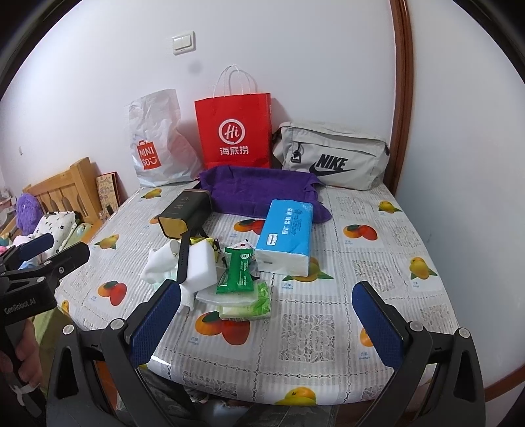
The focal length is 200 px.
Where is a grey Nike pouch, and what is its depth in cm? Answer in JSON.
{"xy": [347, 157], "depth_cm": 54.9}
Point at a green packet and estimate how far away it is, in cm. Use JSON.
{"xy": [238, 279], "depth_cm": 30.0}
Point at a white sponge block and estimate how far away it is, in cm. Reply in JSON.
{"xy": [201, 276], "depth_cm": 27.0}
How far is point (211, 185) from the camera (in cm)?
60.7
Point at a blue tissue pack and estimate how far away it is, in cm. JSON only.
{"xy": [283, 245], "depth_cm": 32.3}
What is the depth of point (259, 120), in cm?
56.3
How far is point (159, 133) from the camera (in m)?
0.515
